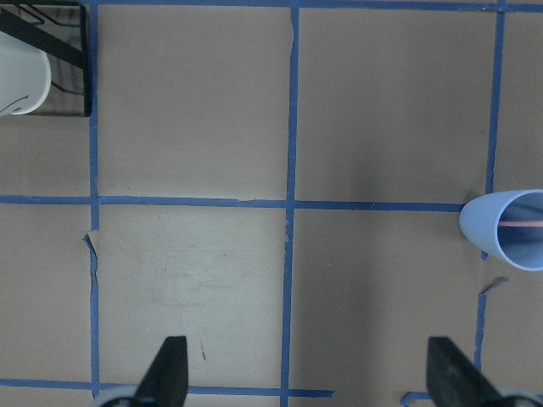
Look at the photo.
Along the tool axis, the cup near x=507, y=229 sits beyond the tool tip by 32 centimetres.
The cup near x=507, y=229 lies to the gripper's right.
